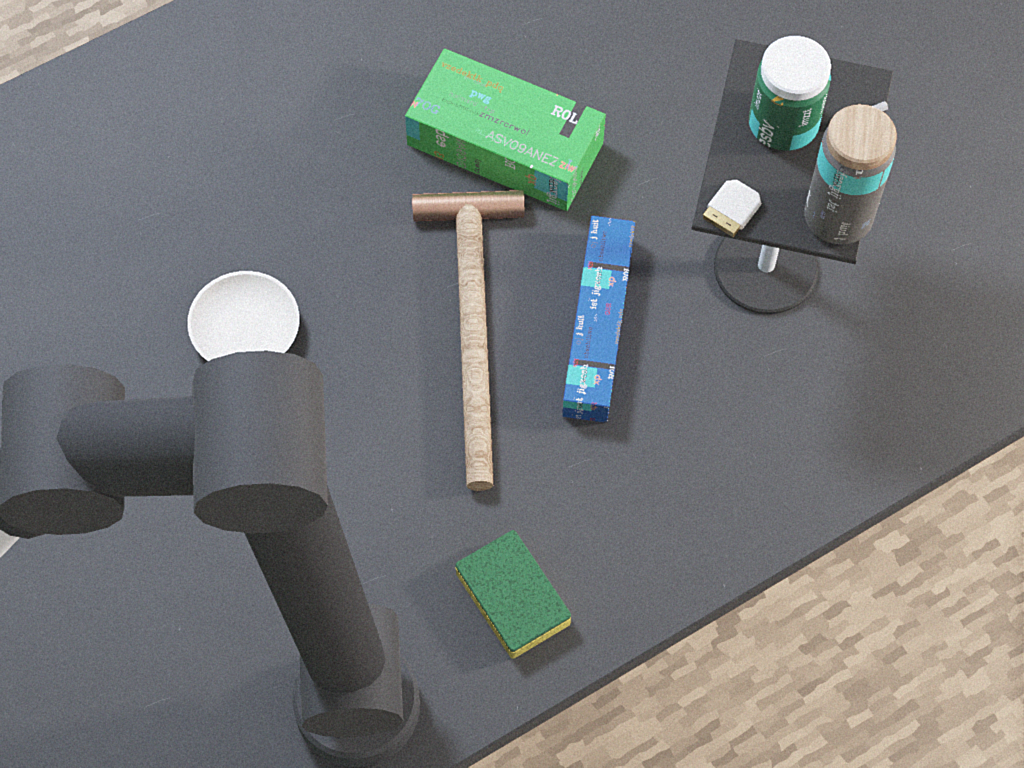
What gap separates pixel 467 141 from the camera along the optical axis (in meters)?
2.153

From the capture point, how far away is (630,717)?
273.2 cm

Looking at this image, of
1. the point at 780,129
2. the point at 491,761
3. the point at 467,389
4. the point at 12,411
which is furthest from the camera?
the point at 491,761

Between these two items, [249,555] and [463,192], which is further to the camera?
[463,192]

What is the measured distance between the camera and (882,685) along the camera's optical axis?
275.2cm

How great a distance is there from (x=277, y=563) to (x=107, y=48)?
90.3 centimetres

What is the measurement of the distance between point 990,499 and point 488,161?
101.8cm

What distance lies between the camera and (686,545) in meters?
2.035

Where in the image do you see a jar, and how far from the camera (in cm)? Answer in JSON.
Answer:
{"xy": [790, 93], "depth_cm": 186.3}

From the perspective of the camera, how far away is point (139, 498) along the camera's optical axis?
2051mm

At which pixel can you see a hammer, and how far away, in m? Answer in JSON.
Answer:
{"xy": [472, 310], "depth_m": 2.109}

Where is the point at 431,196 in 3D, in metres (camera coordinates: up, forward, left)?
(0.185, 2.162, 0.080)

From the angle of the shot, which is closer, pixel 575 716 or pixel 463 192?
pixel 463 192

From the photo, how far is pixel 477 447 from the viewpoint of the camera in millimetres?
2048

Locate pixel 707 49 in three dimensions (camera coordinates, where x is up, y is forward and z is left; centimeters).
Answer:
(34.7, 226.8, -20.3)

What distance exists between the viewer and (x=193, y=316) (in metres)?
2.109

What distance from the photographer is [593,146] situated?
2.177m

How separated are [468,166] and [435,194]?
5.5 centimetres

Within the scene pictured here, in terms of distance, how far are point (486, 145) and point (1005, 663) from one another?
1.069 metres
